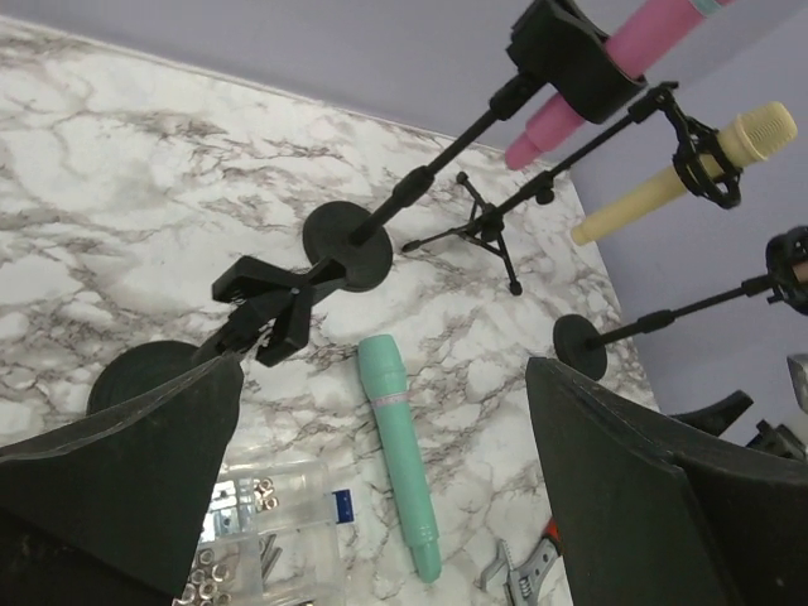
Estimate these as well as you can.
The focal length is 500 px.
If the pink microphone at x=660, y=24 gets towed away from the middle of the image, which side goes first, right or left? Right.
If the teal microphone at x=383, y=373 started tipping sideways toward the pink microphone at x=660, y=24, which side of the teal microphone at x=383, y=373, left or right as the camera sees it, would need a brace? Right.
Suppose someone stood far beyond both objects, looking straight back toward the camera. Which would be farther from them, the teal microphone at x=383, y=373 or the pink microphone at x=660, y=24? The pink microphone.
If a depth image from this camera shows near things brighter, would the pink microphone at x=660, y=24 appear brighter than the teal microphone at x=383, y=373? Yes.
